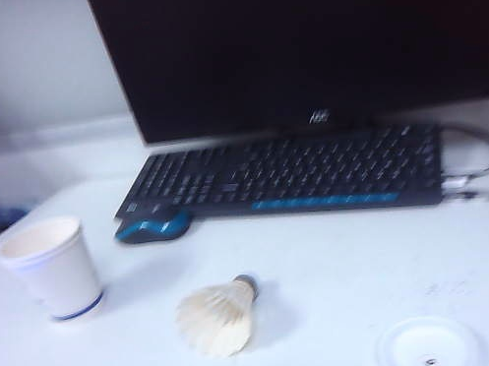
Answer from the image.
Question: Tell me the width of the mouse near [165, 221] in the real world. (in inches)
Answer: 1.6 in.

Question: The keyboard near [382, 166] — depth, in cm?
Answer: 54.8 cm.

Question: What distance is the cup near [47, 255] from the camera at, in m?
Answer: 0.397 m.

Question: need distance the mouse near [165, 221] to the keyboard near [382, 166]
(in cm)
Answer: 27.6 cm.

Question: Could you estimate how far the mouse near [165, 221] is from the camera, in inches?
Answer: 22.0 in.

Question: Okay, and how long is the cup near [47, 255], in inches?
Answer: 3.9 in.

